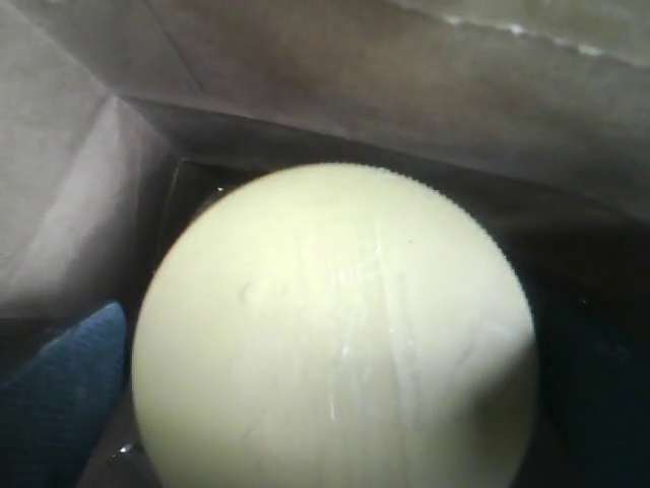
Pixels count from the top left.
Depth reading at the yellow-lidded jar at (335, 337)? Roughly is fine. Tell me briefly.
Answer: It's roughly 0.07 m from the lens.
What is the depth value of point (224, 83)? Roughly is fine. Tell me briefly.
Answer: It's roughly 0.11 m from the lens.
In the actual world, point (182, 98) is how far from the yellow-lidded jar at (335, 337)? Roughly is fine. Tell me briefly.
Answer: They're about 0.08 m apart.
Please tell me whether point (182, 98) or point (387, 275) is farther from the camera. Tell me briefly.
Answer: Point (182, 98), by depth.
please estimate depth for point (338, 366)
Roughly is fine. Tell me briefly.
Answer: That's 0.07 m.
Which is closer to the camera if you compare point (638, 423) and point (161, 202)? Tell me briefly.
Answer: point (638, 423)
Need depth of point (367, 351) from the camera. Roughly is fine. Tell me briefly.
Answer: 0.07 m or so.
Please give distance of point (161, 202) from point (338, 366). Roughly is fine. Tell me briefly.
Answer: 0.12 m
